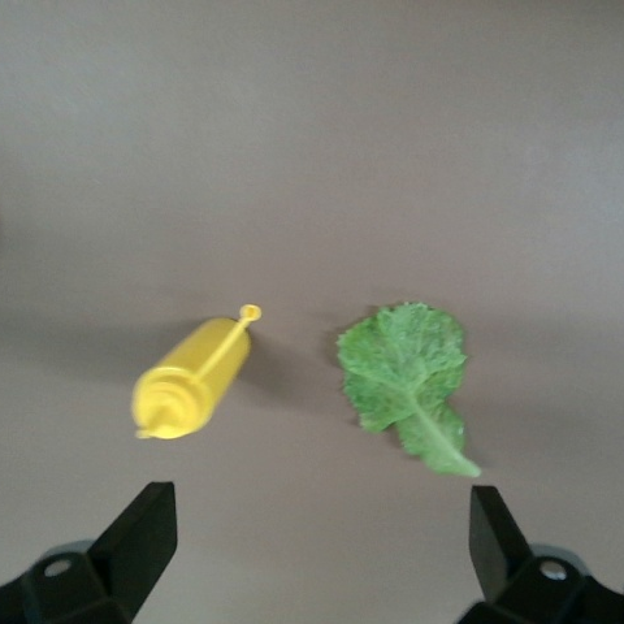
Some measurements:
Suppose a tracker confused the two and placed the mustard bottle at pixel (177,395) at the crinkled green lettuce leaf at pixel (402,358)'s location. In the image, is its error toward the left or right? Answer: right
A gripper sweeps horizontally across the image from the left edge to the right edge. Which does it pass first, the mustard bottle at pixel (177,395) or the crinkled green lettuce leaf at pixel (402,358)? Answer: the mustard bottle
